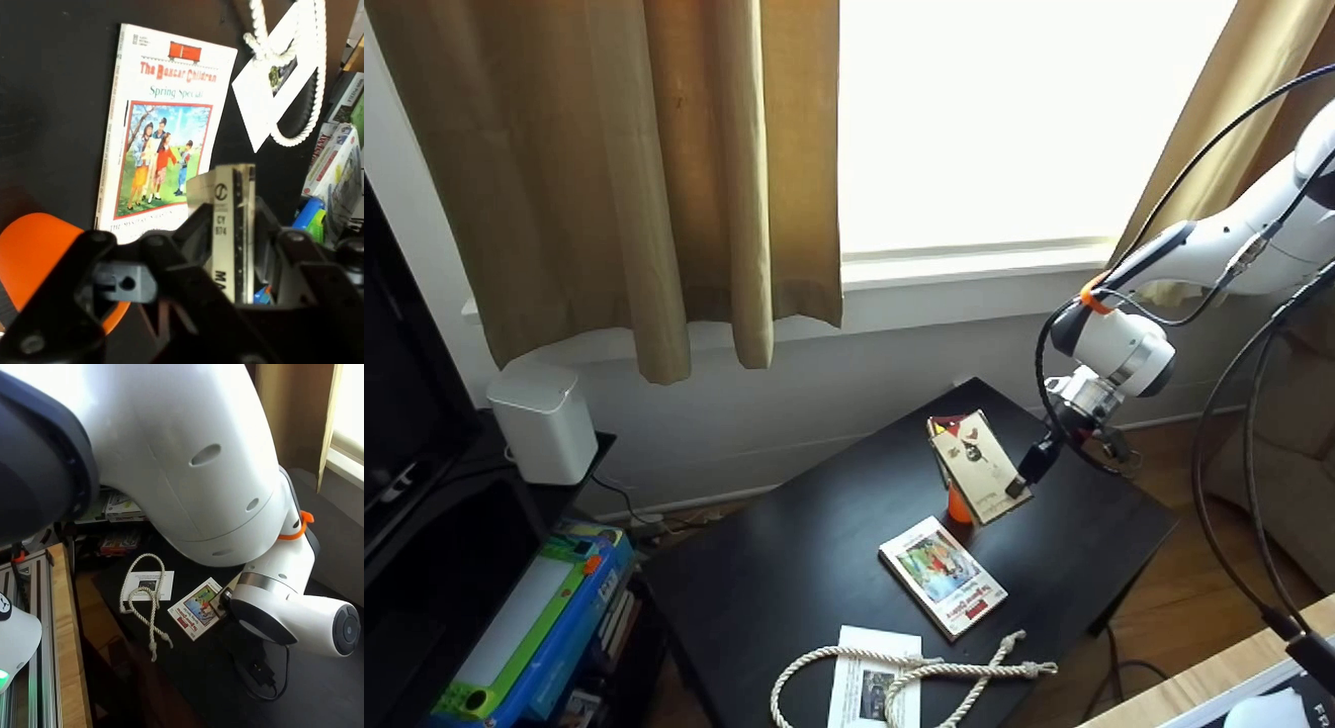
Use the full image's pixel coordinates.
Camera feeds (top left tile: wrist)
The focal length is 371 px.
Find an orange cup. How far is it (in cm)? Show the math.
Position in the image: (35, 253)
Edge pixels: (2, 283), (54, 216)
Span in pixels = sqrt((54 - 2)^2 + (283 - 216)^2) = 85 px
Actual span: about 5.7 cm
Depth = focal length * actual span / span in pixels = 371 * 5.7 / 85 = 24.9 cm
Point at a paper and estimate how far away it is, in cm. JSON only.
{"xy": [253, 101], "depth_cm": 45.2}
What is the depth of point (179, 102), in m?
0.34
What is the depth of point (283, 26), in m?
0.44
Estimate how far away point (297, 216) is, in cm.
91.0
